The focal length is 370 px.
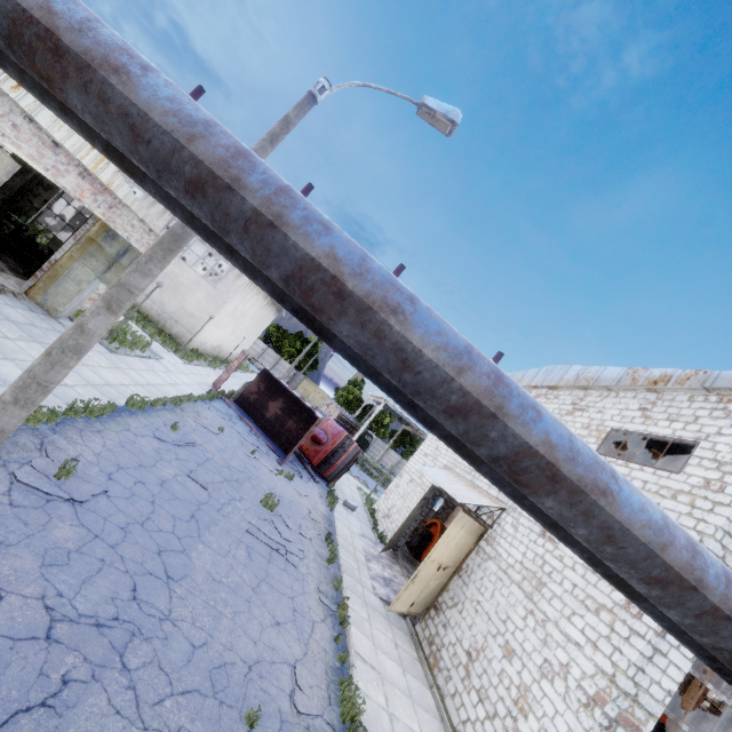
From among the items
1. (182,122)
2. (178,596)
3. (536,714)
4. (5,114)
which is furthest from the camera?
(5,114)

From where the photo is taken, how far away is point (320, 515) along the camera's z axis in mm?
16328

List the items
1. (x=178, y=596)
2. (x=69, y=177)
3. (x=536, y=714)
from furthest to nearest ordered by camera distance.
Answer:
(x=69, y=177)
(x=536, y=714)
(x=178, y=596)

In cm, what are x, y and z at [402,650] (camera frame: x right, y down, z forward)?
(107, 843, 1086)

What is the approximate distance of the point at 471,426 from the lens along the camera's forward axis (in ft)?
8.05

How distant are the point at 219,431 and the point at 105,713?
1233 centimetres

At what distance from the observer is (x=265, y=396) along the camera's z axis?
2281cm

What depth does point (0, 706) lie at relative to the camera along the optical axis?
12.0 feet

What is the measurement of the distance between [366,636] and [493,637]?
353cm

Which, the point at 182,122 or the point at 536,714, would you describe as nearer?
the point at 182,122

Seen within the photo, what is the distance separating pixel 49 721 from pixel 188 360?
22.6m

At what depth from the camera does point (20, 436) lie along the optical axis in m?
6.96

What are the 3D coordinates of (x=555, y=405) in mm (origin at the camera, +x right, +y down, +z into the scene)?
(8061, 1680, 15586)

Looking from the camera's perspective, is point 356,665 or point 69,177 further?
point 69,177

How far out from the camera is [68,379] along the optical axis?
10453mm

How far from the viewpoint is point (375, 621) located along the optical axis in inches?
443

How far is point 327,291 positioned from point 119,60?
6.12 ft

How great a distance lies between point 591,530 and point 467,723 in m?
10.2

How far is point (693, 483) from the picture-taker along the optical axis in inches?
340

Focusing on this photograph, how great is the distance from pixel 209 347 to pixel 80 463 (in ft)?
81.2

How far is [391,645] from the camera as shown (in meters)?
10.6

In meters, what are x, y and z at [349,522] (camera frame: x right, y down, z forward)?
(-0.86, 8.07, 18.92)

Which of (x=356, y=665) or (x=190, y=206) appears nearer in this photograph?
(x=190, y=206)
